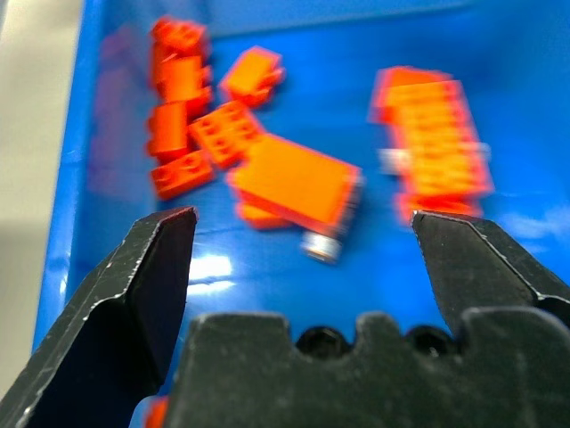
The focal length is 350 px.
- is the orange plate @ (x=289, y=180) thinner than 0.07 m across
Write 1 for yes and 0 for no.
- 1
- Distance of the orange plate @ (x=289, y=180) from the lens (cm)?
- 15.6 cm
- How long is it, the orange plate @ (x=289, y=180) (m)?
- 0.049 m
